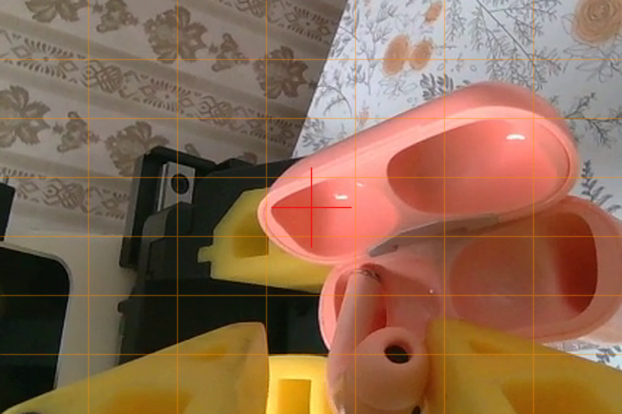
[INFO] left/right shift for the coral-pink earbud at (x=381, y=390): Right: 0.2 inches
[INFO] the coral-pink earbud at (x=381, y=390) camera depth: 3.3 inches
